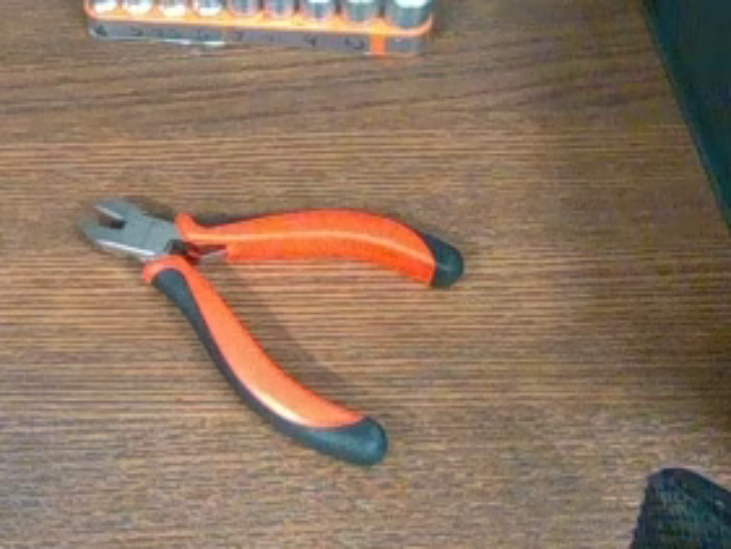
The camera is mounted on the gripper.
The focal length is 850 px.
From where the picture was taken, point (682,269) is about 10.2 inches away.
Point (14,526) sits 8.2 inches from the camera.
From where the picture was taken, point (576,40) is about 11.8 inches away.
The z-distance from the camera to point (446,235) is 10.2 inches.
In camera coordinates, point (81,277) has a depth of 9.6 inches.
